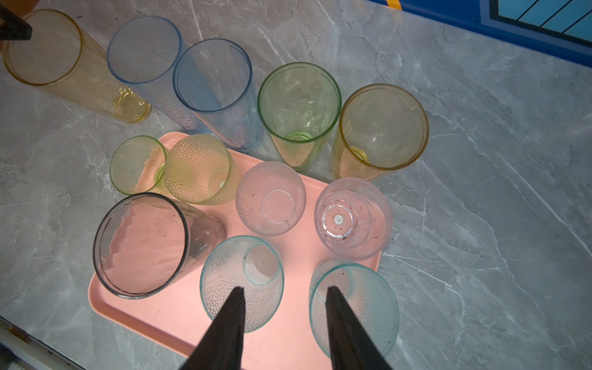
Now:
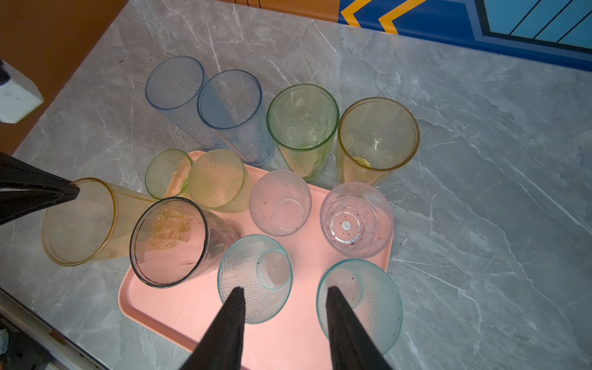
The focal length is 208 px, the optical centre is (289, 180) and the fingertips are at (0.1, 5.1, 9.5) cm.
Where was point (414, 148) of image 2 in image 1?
[422, 145]
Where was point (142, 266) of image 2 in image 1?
[110, 273]
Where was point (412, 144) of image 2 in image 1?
[420, 140]
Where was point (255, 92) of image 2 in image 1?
[243, 67]
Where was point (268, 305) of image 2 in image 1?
[256, 304]
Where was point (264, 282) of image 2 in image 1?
[251, 277]
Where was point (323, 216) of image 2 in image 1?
[316, 211]
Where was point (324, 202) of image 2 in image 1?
[319, 197]
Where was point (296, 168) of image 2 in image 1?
[288, 158]
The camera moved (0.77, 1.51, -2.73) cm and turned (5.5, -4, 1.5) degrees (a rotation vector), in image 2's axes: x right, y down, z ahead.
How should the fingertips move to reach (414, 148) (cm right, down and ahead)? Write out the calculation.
In image 1: (422, 145)
Lens distortion: small
With the camera's turn undone = (422, 145) rotated by (-5.5, 4, -1.5) degrees = (441, 160)
Shift in x = 441 - 414 = 27 px
Pixels from centre = 441 - 289 = 152 px
Depth = (focal length * move right - pixels from centre * move ahead) / shift = (208 * 0.77 - 152 * (-2.73)) / 27 = (160.16 - (-414.96)) / 27 = 575.12 / 27 = 21.3 cm
Right of the camera ≈ 12.9 cm
Down from the camera ≈ -3.1 cm
From the fingertips = (right, down, depth) - fingertips = (12.9, -3.1, 21.3) - (0.1, 5.1, 9.5) = (12.8, -8.2, 11.8) cm
Between the fingers? no
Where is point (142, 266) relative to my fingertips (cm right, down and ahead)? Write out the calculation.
In image 1: (110, 273)
Lens distortion: small
With the camera's turn undone = (110, 273) rotated by (-5.5, 4, -1.5) degrees = (129, 297)
Shift in y = 297 - 266 = 31 px
Pixels from centre = 297 - 180 = 117 px
Depth = (focal length * move down - pixels from centre * move ahead) / shift = (208 * 1.51 - 117 * (-2.73)) / 31 = (314.08 - (-319.41)) / 31 = 633.49 / 31 = 20.4 cm
Right of the camera ≈ -14.5 cm
Down from the camera ≈ 7.9 cm
From the fingertips = (right, down, depth) - fingertips = (-14.5, 7.9, 20.4) - (0.1, 5.1, 9.5) = (-14.6, 2.8, 10.9) cm
Between the fingers? no
